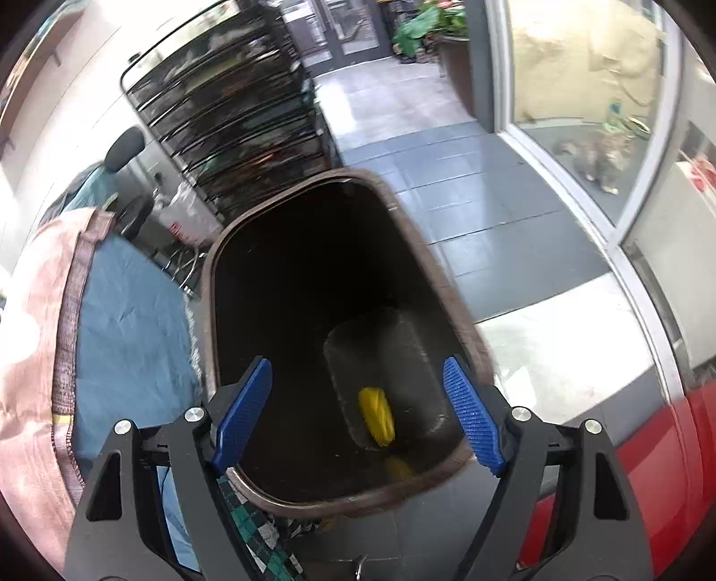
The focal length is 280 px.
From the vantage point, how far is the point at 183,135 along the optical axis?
2.074 feet

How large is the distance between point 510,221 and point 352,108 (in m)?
1.84

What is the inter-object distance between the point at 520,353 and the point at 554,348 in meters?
0.10

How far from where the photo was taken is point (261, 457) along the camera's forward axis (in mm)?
196

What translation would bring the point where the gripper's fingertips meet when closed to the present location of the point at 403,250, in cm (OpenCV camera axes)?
(4.0, -7.2, 12.4)

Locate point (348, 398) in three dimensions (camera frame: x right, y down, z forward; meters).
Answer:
(-0.020, 0.193, 0.459)

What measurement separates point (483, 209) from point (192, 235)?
1218mm

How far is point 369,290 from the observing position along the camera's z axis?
1.507ft

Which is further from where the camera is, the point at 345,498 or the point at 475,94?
the point at 475,94

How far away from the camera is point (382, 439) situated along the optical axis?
1.271 feet

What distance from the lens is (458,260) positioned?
2.635ft

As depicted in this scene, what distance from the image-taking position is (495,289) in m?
0.72

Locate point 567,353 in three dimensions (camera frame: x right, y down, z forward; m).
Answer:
(0.556, 0.172, 0.569)

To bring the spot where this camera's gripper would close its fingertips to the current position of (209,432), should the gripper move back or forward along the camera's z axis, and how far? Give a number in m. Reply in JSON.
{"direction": "back", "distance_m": 0.064}

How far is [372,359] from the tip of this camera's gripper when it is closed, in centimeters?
36.6

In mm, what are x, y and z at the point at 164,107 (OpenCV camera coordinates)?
(-583, -544, 531)

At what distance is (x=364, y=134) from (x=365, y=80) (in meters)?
1.51

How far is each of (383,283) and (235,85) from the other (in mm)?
691

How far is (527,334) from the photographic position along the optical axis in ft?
2.08

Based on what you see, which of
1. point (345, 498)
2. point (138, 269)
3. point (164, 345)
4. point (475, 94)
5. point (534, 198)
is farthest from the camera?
point (475, 94)

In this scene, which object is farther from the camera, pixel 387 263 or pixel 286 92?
pixel 286 92

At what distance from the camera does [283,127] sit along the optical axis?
0.69 m

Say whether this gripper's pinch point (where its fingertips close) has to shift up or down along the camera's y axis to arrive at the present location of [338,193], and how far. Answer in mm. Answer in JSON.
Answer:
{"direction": "up", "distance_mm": 141}

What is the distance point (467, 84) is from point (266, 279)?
1.65m

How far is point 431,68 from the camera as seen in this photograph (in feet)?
7.37

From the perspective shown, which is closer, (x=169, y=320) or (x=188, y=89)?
(x=169, y=320)

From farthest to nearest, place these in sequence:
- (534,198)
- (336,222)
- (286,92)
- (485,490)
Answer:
(534,198), (286,92), (485,490), (336,222)
